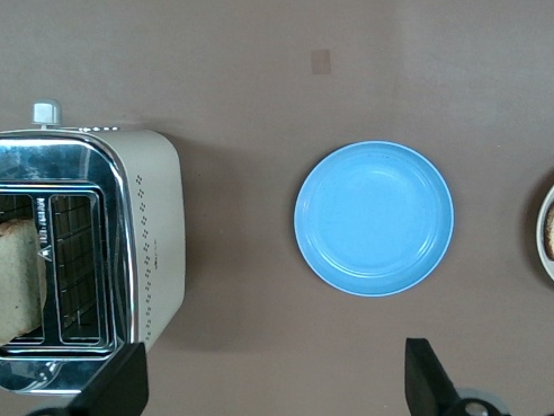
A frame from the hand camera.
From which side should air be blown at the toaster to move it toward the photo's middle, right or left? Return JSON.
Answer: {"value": "left"}
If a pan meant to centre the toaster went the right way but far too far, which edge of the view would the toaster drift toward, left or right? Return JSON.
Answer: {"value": "right"}
